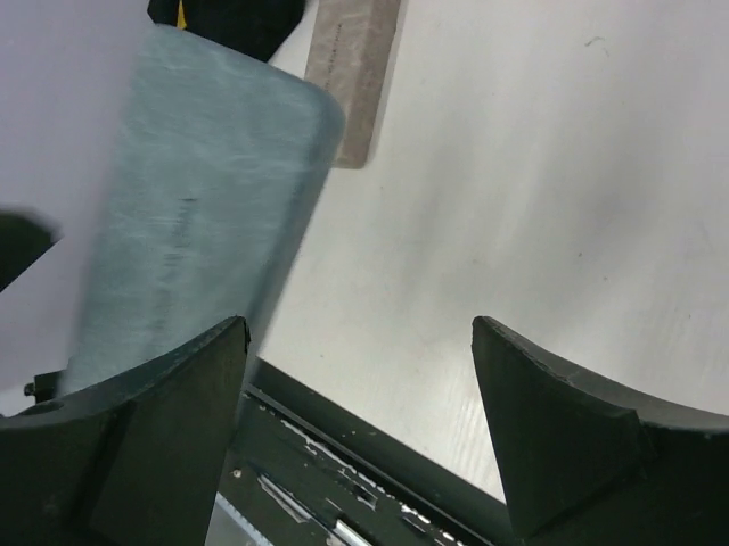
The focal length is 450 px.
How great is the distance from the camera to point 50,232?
16.1cm

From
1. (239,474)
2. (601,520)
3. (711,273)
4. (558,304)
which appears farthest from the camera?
(239,474)

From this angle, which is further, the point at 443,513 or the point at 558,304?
the point at 443,513

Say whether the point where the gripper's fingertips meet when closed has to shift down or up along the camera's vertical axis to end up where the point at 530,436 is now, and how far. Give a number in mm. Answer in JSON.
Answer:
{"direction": "down", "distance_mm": 20}

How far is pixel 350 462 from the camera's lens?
0.376m

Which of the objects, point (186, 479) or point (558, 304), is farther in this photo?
point (558, 304)

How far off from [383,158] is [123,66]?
0.511 m

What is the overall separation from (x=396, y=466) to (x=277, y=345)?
0.542ft

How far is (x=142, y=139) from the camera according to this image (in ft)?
0.456

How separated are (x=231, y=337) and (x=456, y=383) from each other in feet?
0.744

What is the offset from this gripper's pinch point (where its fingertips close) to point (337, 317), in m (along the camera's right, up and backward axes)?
(-0.022, -0.022, -0.244)

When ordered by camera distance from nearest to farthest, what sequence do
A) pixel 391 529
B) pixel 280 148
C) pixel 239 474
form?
pixel 280 148 → pixel 391 529 → pixel 239 474

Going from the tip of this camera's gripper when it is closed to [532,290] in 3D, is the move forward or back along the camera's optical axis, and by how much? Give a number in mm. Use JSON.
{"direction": "forward", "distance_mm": 143}

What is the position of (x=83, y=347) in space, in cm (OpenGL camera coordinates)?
(-10.4, -2.7, -16.3)

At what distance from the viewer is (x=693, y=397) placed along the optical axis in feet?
0.779

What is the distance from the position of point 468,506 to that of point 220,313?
0.251 m

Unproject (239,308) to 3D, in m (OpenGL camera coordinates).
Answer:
(-0.042, -0.012, -0.151)

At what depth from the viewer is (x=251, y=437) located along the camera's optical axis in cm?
45.0

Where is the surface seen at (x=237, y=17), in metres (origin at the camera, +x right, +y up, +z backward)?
(-0.133, 0.270, -0.463)

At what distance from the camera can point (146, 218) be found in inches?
5.73

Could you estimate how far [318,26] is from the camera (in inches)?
15.18

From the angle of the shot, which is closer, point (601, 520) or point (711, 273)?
point (601, 520)

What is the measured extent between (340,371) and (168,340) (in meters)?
0.246

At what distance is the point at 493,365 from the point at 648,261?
183 millimetres

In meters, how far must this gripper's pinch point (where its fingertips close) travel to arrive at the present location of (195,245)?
0.060

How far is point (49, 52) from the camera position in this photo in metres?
0.586

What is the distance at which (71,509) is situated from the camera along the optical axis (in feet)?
0.207
